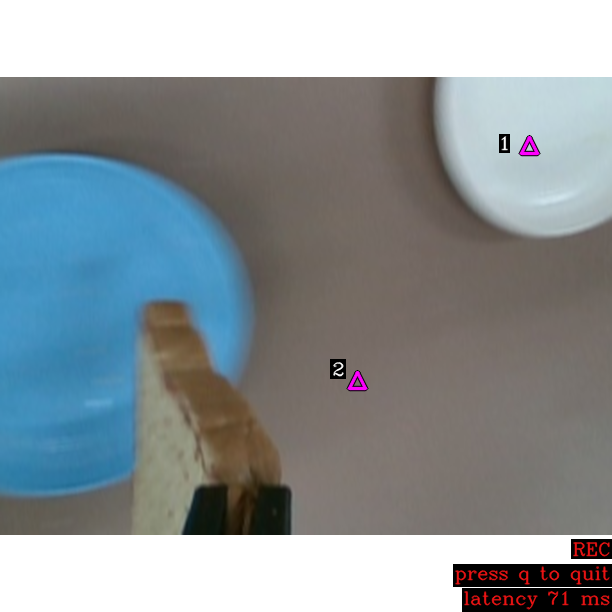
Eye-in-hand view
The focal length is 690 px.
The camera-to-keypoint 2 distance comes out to 490 millimeters.
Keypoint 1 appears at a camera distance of 458 millimeters.
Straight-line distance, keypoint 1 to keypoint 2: 197 millimeters.
